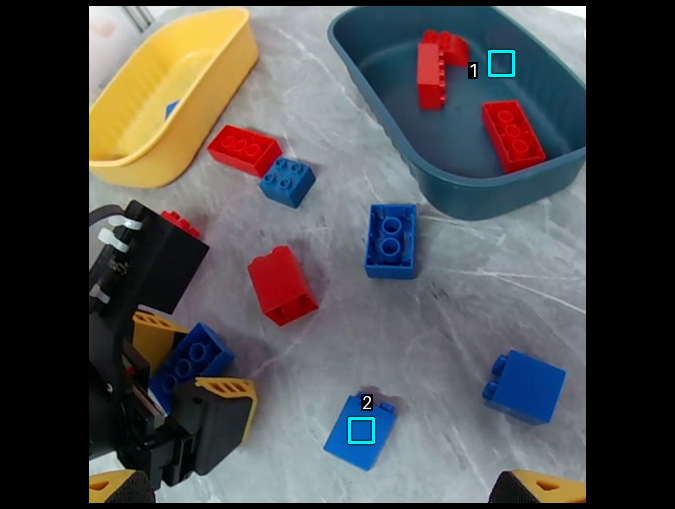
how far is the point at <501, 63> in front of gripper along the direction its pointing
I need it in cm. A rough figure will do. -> 32 centimetres
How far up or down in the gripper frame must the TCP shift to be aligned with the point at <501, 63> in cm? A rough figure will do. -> Up by 14 centimetres
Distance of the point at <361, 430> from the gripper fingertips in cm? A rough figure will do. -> 15 centimetres
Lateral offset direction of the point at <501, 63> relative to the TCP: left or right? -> Right
